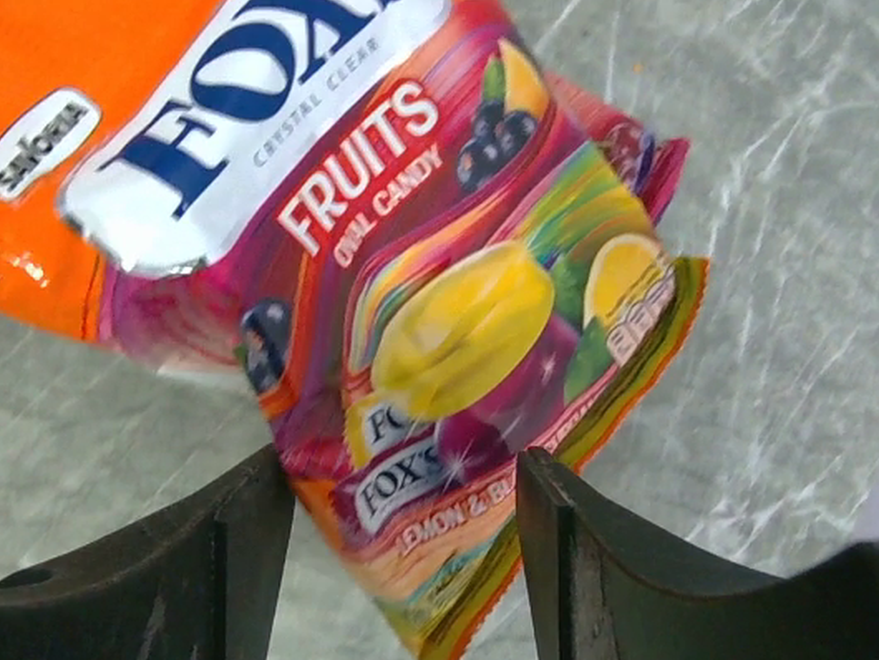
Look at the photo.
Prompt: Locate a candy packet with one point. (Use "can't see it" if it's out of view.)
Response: (352, 251)

